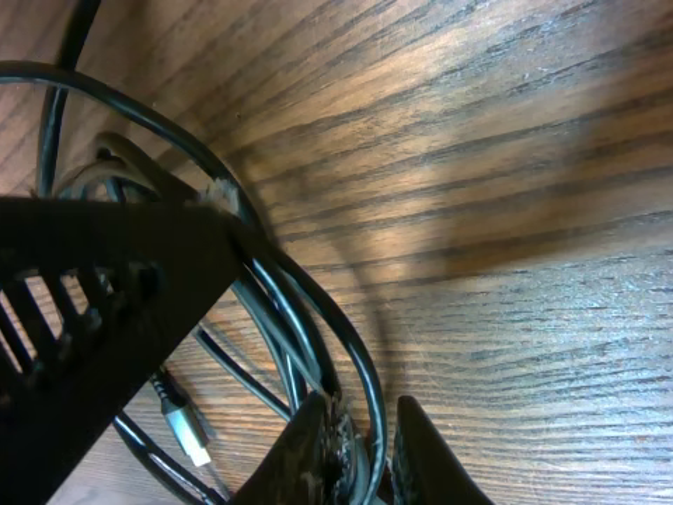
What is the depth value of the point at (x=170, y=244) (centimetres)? 8.6 centimetres.
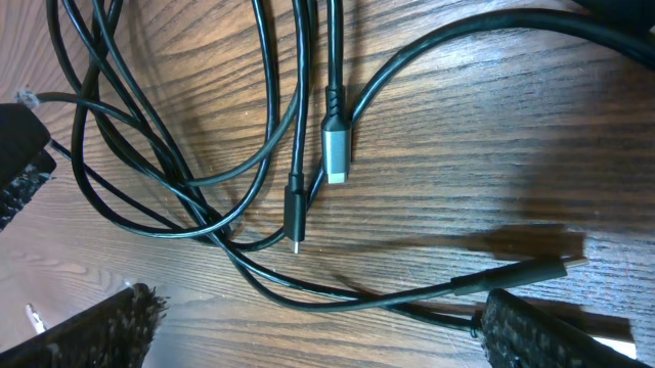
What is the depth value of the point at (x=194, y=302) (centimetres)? 26.8 centimetres.
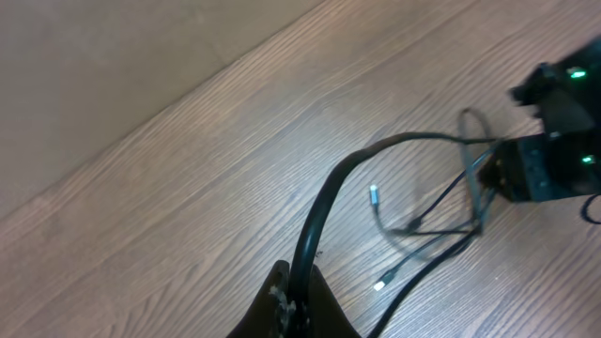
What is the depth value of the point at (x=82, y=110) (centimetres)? 43.3 centimetres.
